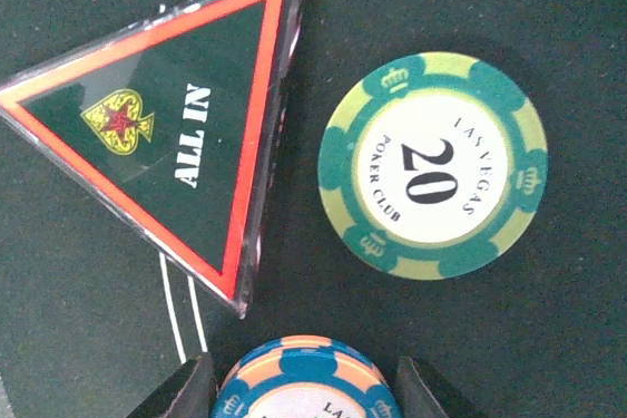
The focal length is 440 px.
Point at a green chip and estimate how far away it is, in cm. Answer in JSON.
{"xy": [434, 149], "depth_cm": 7.5}
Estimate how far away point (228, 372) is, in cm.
9.8
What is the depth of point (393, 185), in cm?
7.6
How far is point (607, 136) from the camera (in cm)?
8.6
